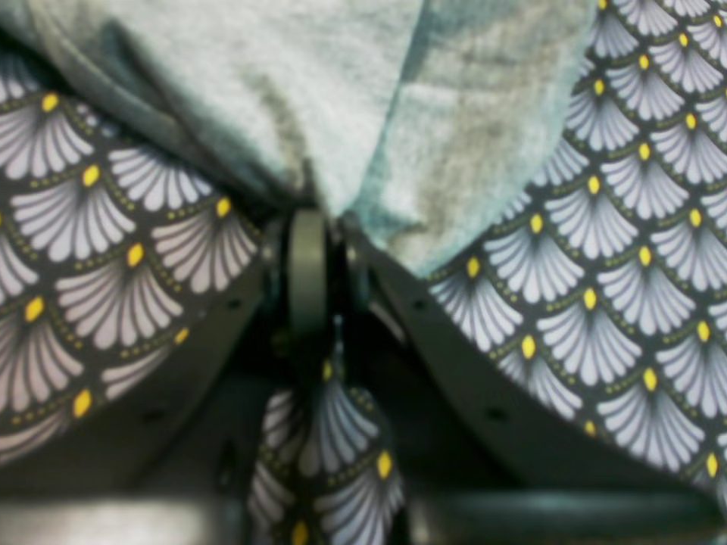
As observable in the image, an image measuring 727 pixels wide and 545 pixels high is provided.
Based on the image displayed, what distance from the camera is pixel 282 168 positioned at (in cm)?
10.8

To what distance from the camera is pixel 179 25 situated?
111 millimetres

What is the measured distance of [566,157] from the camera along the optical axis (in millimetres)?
147

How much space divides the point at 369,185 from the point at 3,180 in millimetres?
100

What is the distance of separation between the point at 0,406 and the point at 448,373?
0.104 metres

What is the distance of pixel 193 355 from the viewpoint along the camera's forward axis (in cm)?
6.7

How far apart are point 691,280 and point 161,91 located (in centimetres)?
17.2

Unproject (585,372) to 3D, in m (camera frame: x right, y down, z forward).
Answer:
(0.064, 0.029, 0.127)

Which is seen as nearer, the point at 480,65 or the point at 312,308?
the point at 312,308

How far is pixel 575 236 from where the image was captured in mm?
139

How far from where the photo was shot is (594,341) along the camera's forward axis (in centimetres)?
13.1

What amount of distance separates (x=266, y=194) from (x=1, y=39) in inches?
3.83

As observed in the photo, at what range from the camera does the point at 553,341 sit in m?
0.128

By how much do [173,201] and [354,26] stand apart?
7.4cm

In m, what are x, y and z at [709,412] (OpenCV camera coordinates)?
(0.103, 0.042, 0.132)

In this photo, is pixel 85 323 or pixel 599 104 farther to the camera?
pixel 599 104

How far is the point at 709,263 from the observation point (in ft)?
0.483

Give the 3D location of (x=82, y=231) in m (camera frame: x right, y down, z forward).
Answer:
(-0.076, -0.011, 0.106)

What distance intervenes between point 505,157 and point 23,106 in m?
0.139

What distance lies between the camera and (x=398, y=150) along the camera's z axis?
12.0cm

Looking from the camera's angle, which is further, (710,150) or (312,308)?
(710,150)
